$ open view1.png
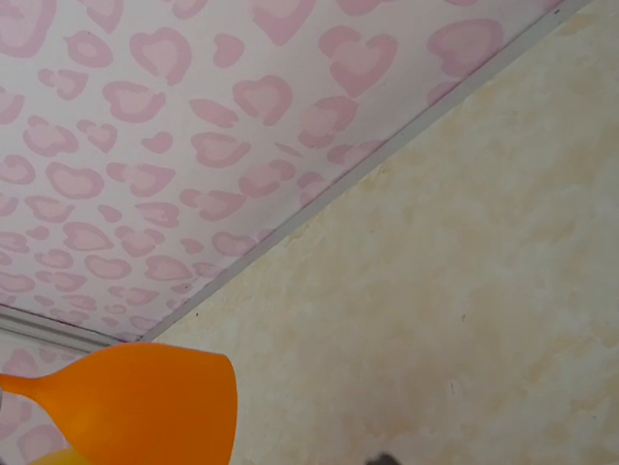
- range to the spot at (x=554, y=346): 16 in.
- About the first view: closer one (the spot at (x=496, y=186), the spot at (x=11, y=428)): The spot at (x=496, y=186).
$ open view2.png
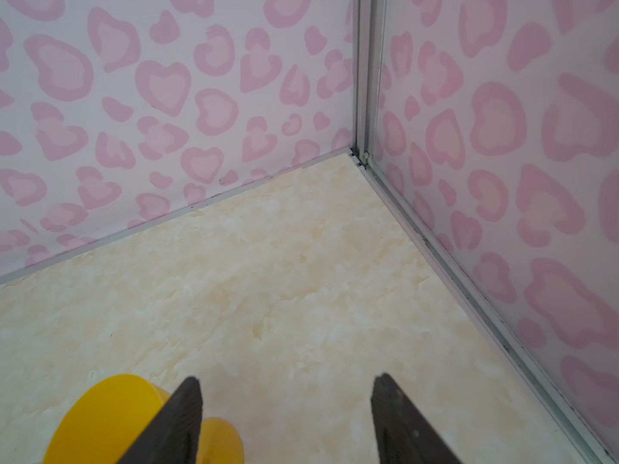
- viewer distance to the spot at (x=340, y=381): 13 in.
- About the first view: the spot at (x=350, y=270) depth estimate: 23 in.
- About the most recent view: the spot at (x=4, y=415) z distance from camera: 13 in.
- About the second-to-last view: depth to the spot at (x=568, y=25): 18 in.
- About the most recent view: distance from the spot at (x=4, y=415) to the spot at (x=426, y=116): 26 in.
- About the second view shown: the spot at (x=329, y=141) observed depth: 22 in.
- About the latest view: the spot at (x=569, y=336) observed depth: 13 in.
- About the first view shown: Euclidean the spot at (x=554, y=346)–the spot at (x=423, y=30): 10 in.
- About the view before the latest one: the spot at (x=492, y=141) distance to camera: 19 in.
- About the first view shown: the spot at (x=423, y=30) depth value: 20 in.
